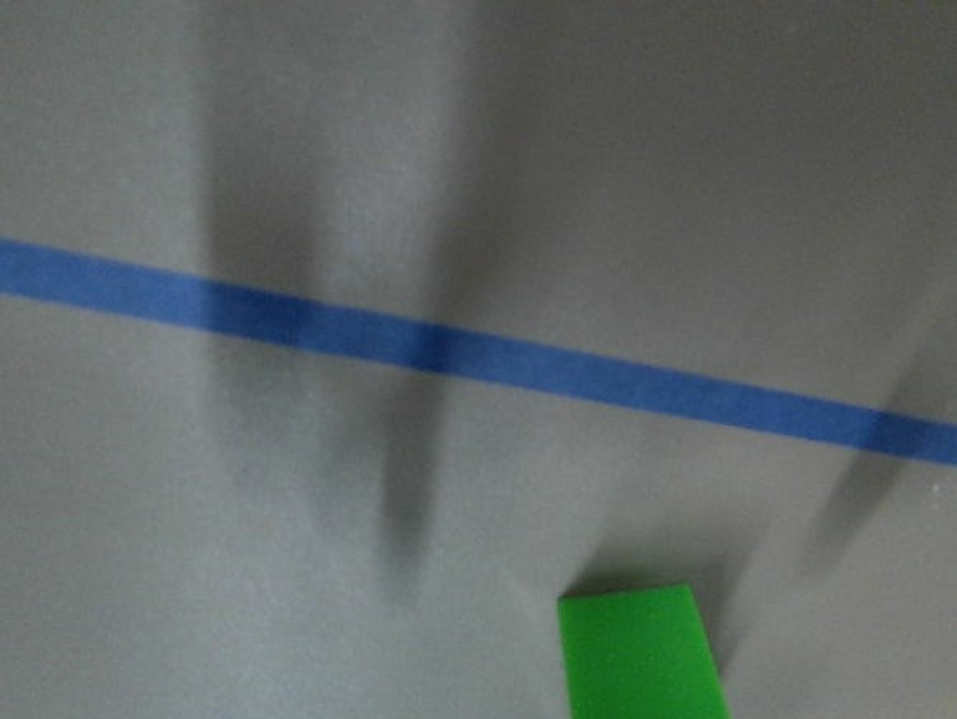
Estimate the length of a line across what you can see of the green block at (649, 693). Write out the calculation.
Physical span ~ 3.1 cm
Edge pixels: (569, 703), (718, 685)
Span in pixels = sqrt((718 - 569)**2 + (703 - 685)**2) = 150 px
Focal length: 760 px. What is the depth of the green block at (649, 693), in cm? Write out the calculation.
Distance = focal length * physical span / span in pixels = 760 * 3.1 / 150 = 15.7 cm
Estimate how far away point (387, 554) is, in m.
0.163
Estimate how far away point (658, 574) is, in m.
0.174
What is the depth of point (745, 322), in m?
0.134
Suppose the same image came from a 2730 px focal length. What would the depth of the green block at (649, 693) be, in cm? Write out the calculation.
Distance = focal length * physical span / span in pixels = 2730 * 3.1 / 150 = 56.4 cm
